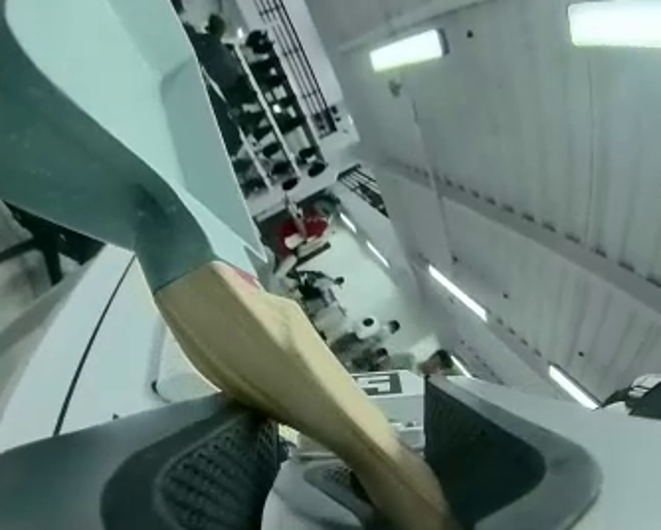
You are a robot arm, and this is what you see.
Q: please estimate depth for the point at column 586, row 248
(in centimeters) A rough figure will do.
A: 195 cm.
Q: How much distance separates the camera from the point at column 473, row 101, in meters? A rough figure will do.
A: 2.32 m.
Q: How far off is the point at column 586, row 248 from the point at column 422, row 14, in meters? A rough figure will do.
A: 2.43 m.
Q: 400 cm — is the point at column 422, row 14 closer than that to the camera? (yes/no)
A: Yes.
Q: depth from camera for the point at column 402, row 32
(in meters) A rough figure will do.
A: 2.46 m.
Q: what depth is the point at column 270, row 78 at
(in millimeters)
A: 3295 mm.
